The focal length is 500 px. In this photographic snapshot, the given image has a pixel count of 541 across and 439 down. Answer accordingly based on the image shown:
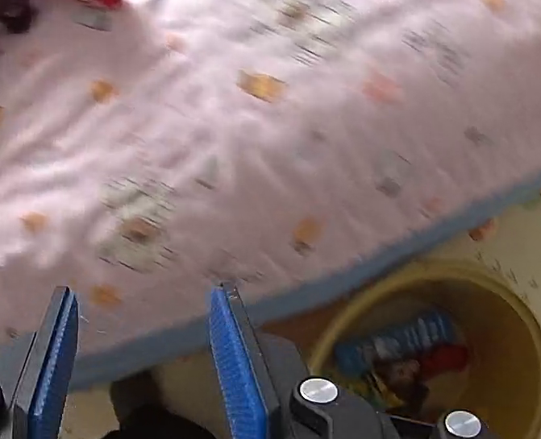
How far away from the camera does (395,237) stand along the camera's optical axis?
300 millimetres

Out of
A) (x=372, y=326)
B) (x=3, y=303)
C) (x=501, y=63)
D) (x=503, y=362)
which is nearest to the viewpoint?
(x=501, y=63)

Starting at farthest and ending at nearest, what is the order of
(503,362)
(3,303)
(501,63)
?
(503,362), (3,303), (501,63)

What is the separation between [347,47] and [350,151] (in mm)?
60

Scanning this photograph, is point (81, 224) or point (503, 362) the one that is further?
point (503, 362)

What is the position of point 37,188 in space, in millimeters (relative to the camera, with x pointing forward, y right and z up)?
(292, -149, 19)

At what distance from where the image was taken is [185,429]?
0.75 metres

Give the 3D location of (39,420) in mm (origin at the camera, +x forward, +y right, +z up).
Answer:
(74, -37, -36)

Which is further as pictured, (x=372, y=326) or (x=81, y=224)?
(x=372, y=326)

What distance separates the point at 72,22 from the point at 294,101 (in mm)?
171

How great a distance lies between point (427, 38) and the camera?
26.6 cm

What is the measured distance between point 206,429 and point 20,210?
58.7 cm

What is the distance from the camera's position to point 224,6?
0.29m

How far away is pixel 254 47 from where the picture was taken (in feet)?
0.92

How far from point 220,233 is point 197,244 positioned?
0.01 meters

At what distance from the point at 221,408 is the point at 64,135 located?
58.4 cm

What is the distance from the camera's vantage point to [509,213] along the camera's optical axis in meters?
0.74

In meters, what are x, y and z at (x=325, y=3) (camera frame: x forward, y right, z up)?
(0.277, 0.038, 0.127)

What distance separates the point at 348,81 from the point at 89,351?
24.3 centimetres

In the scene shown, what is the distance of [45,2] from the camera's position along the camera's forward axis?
316 mm

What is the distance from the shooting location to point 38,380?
3.20 inches

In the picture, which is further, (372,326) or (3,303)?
(372,326)

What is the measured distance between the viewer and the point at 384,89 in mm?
267
